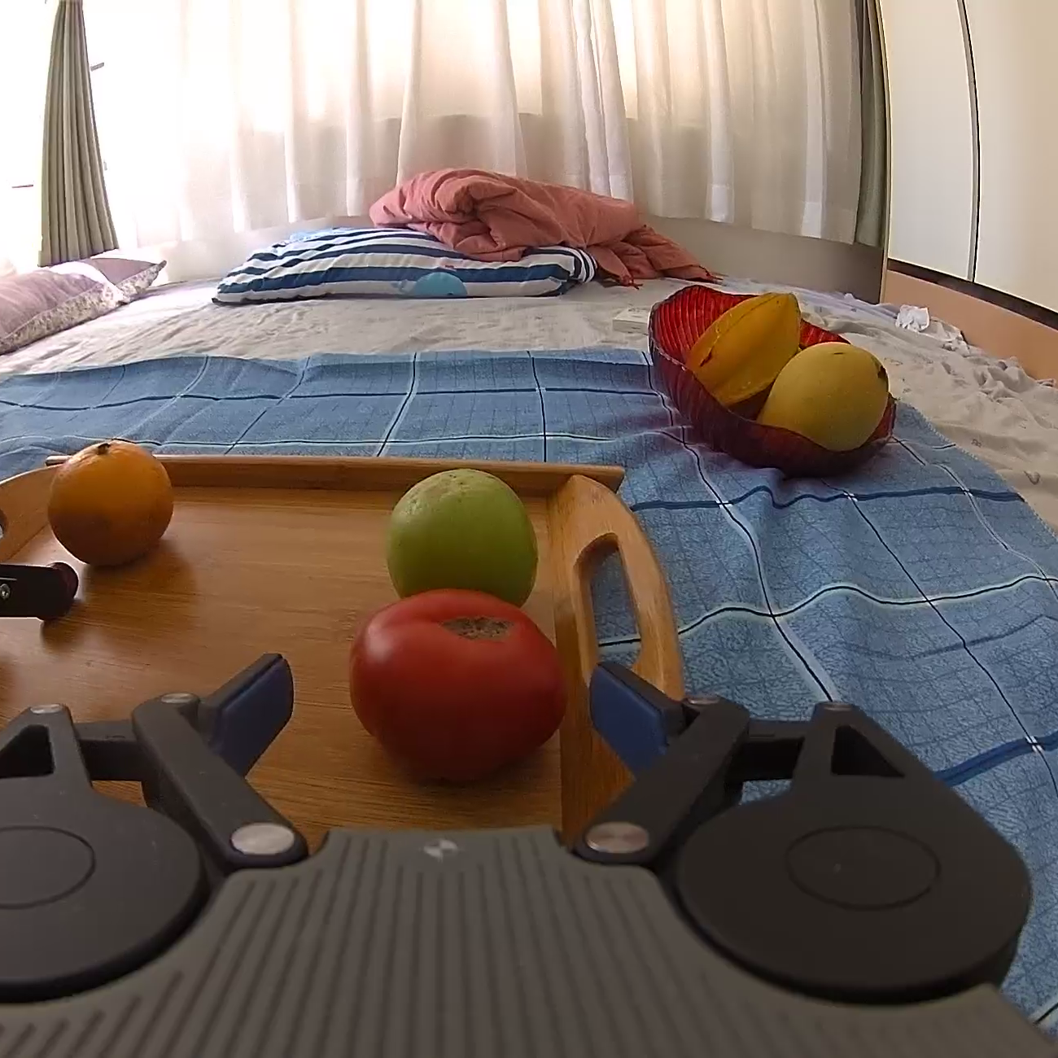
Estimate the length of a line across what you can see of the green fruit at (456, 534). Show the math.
Real size: about 5.6 cm
Edges: (387, 530), (537, 540)
Size in pixels = sqrt((537 - 387)^2 + (540 - 530)^2) = 150 px
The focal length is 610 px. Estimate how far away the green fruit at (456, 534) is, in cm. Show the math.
Distance from the camera = focal length * real size / size in pixels = 610 * 5.6 / 150 = 22.8 cm
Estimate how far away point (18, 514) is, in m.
0.299
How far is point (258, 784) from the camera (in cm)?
17.1
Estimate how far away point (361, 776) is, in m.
0.175
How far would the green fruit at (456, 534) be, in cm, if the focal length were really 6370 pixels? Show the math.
Distance from the camera = focal length * real size / size in pixels = 6370 * 5.6 / 150 = 237.8 cm
